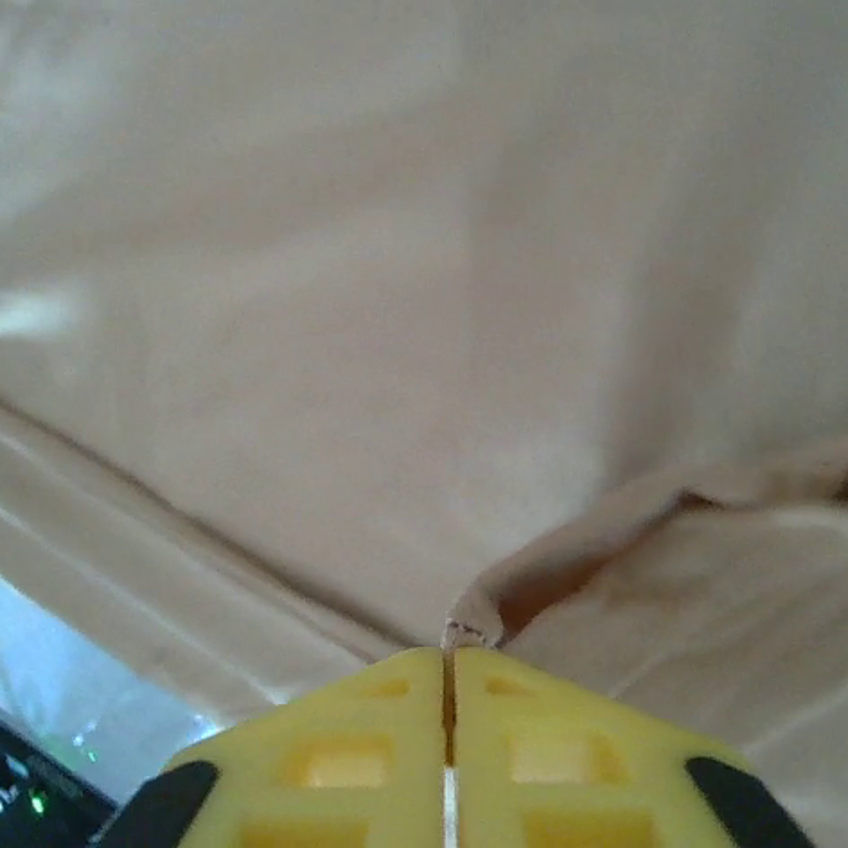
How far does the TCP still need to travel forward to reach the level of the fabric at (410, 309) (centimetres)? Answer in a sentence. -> Counting only the direction the gripper points, the fabric at (410, 309) is ahead of the jaw tips by 8 cm.
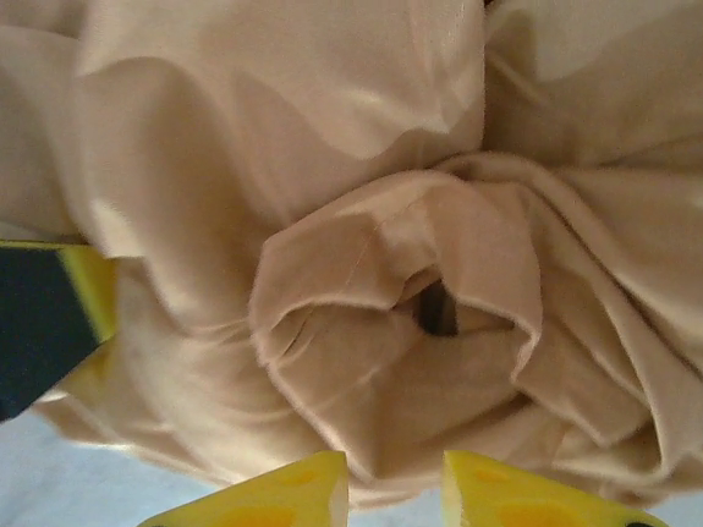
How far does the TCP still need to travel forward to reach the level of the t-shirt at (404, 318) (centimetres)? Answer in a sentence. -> Counting only the direction the gripper points, the t-shirt at (404, 318) is ahead of the jaw tips by 5 cm.
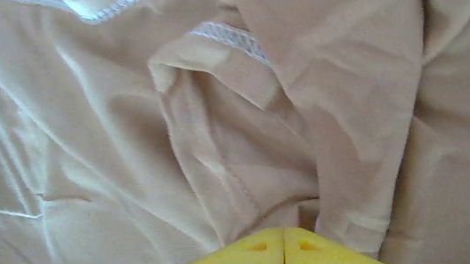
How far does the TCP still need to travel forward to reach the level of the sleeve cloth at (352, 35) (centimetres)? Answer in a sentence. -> Counting only the direction the gripper points, the sleeve cloth at (352, 35) is ahead of the jaw tips by 4 cm.
